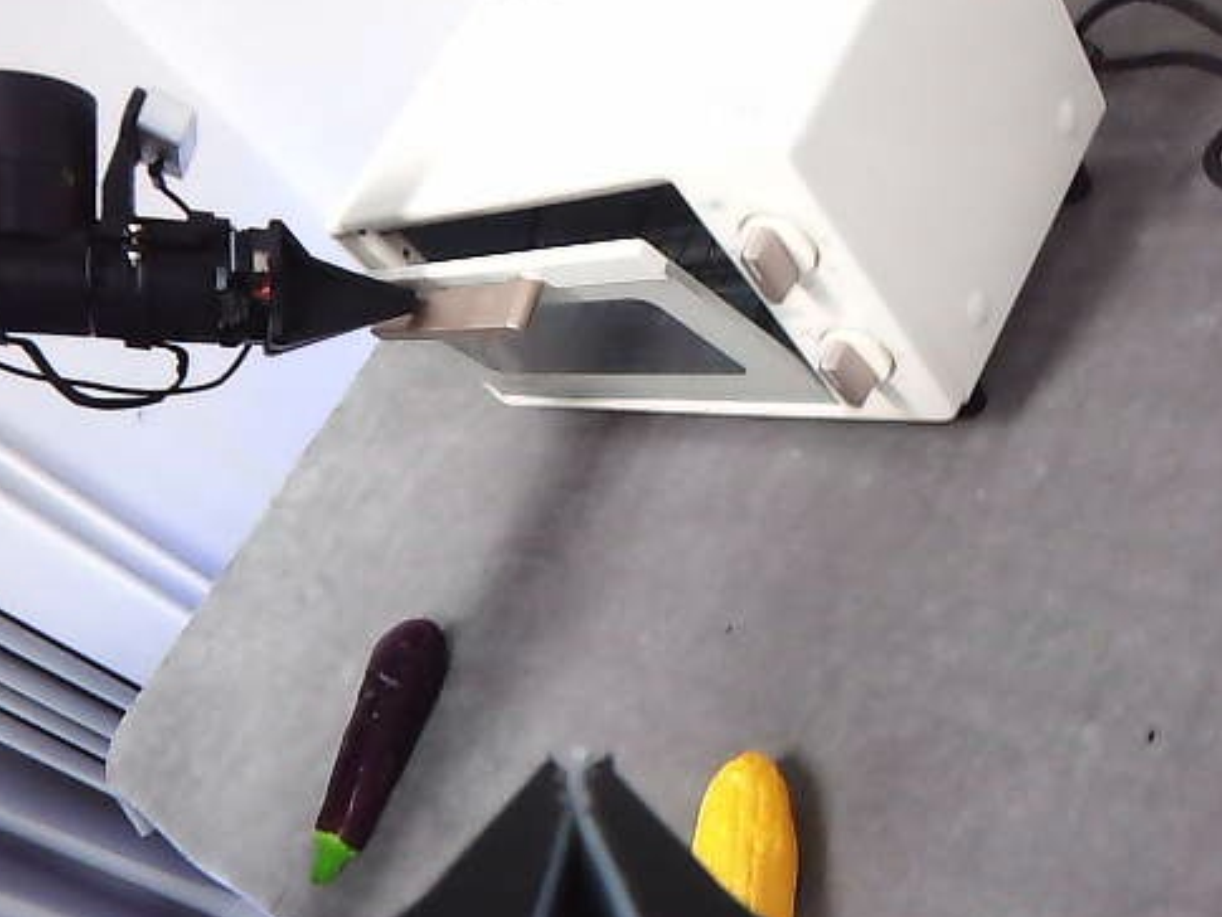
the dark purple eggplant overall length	165 millimeters.
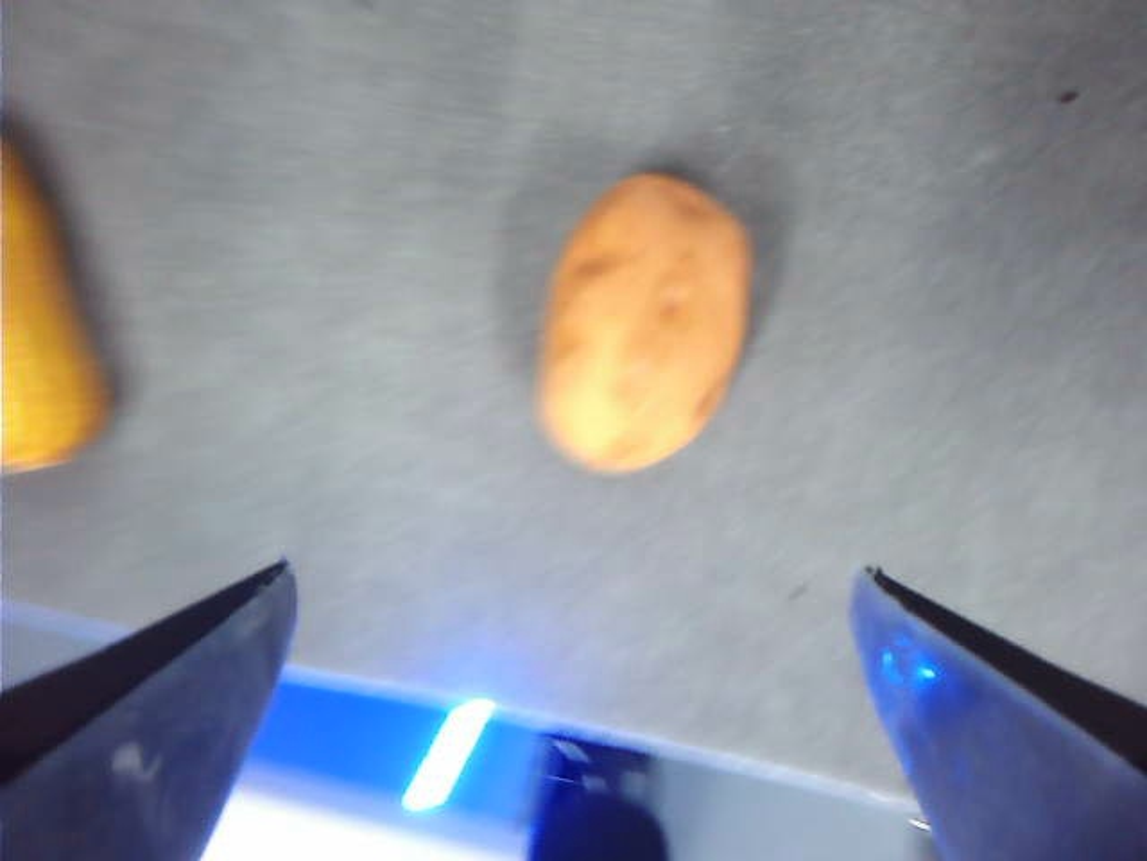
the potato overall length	97 millimeters.
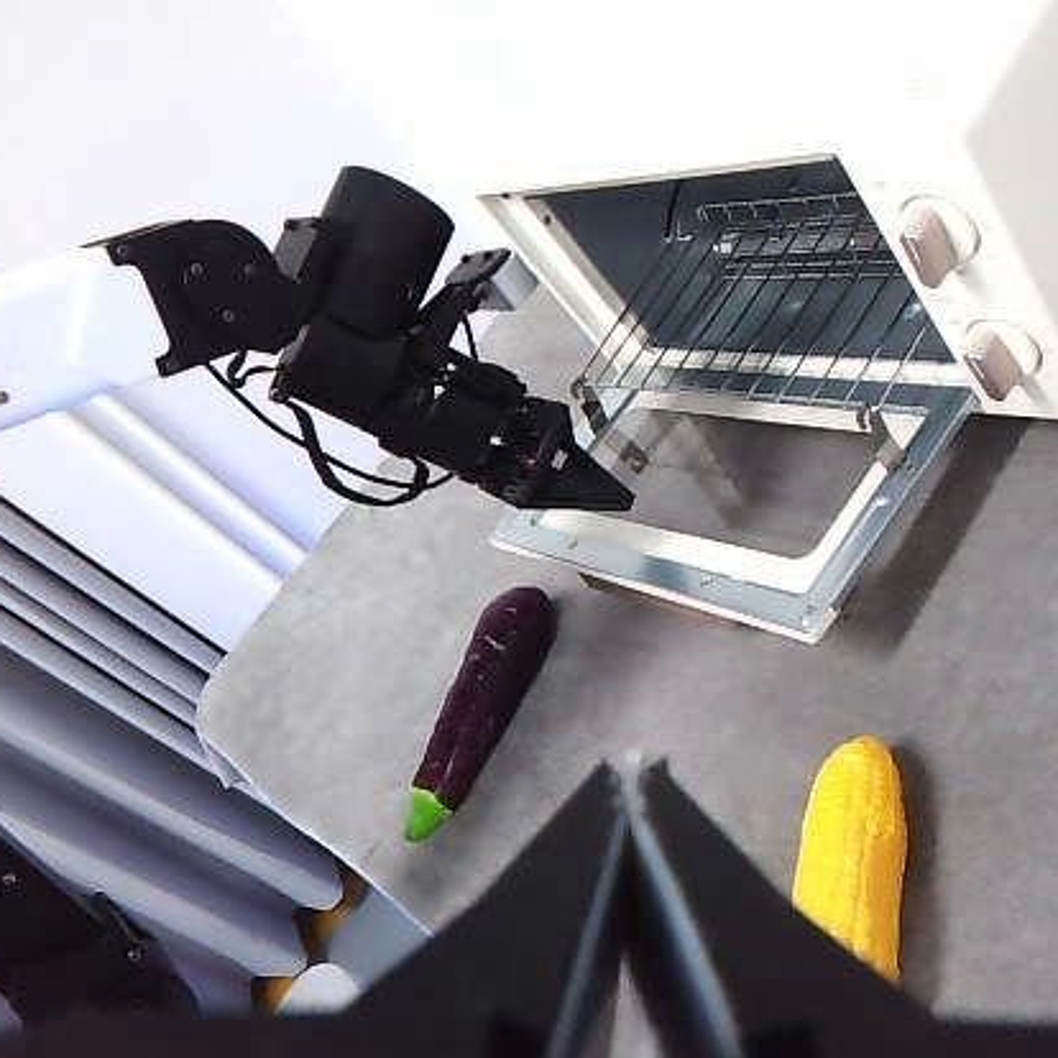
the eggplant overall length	166 millimeters.
